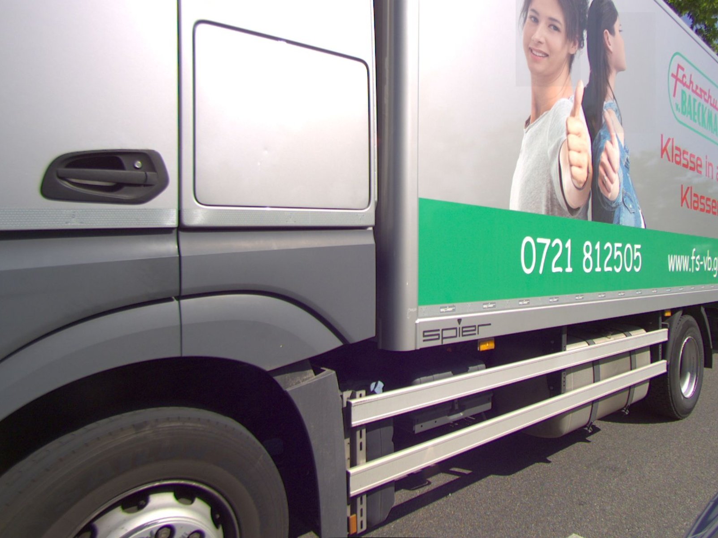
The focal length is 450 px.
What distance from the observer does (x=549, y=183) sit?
8.73 feet

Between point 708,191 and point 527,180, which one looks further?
point 708,191

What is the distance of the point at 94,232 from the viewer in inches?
53.4

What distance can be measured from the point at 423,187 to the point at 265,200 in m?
0.75

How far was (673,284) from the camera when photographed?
3917 mm

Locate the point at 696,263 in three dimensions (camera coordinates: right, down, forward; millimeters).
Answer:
(3278, -47, 4167)

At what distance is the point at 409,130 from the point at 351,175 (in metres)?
0.52

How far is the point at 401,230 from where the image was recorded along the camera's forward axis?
2.06 m

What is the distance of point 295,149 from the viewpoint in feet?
4.88

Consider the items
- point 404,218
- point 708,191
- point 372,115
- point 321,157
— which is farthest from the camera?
point 708,191

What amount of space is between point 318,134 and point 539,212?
1.64m

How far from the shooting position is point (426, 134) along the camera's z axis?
2.03 metres

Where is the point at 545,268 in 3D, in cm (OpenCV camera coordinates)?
(112, 0, 262)

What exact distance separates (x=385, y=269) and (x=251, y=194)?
0.74m

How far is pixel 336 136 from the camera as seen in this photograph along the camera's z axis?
1.56 meters

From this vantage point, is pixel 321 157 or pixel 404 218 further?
pixel 404 218

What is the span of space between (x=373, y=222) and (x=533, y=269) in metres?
1.15

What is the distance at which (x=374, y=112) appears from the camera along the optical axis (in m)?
1.65

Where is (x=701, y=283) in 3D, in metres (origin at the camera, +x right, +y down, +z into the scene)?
(3.56, 0.15, 4.45)

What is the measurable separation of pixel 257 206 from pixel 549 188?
1.82m

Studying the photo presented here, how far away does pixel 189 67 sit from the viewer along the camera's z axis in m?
1.31

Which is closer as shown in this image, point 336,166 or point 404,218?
point 336,166

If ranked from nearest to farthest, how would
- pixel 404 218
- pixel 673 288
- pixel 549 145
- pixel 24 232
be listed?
pixel 24 232
pixel 404 218
pixel 549 145
pixel 673 288
